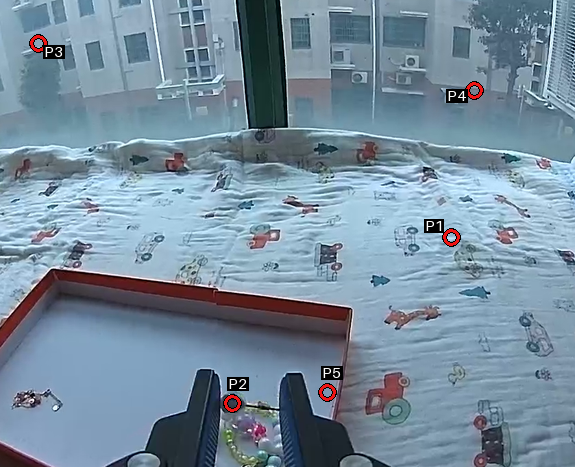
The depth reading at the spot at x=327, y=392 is 29.9 centimeters.
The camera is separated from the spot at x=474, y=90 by 57.8 centimeters.
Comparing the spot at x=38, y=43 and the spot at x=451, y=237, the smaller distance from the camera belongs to the spot at x=451, y=237.
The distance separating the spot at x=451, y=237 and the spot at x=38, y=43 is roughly 67.9 centimeters.
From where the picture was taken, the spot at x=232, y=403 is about 28.7 centimeters away.
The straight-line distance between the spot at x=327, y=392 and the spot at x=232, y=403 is 7.1 centimeters.
